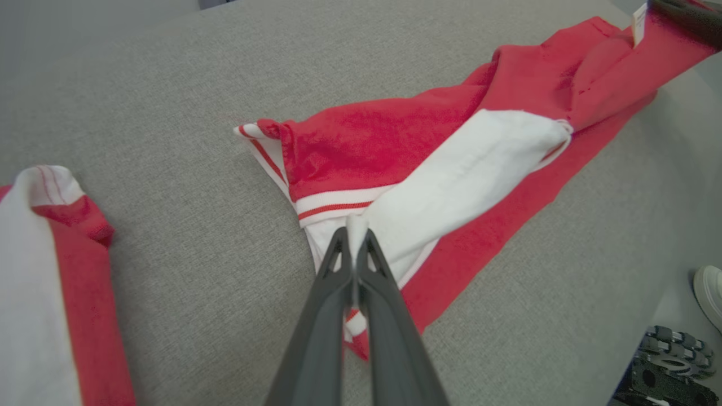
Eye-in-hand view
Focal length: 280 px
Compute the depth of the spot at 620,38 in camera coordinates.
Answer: 24.7 cm
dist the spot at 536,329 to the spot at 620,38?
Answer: 28.4 cm
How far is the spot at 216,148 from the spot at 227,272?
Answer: 8.6 cm
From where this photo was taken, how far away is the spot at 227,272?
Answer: 15.5 cm
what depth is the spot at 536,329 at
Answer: 17.9 cm
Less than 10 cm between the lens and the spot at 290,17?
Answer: no
